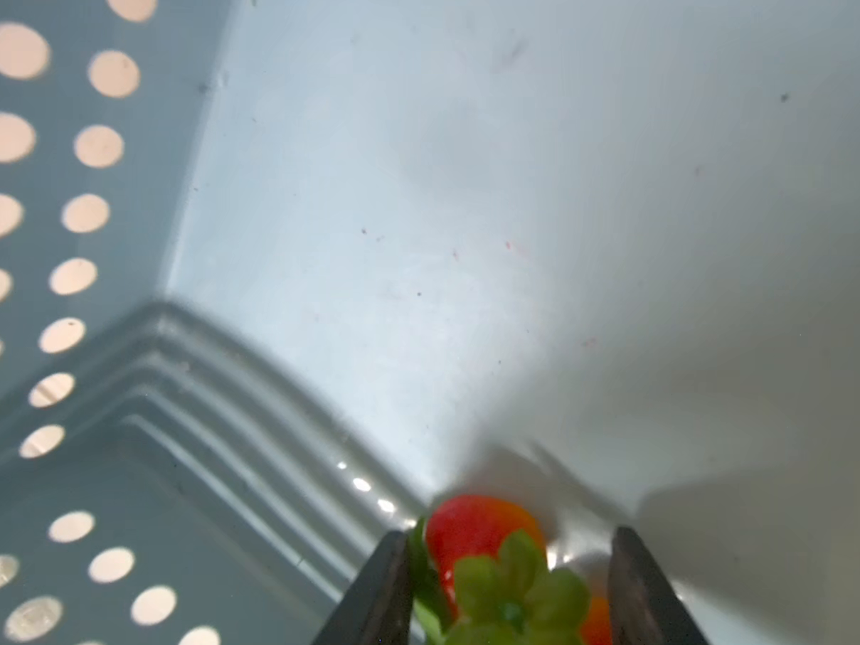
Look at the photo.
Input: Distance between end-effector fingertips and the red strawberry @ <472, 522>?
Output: 0.009 m
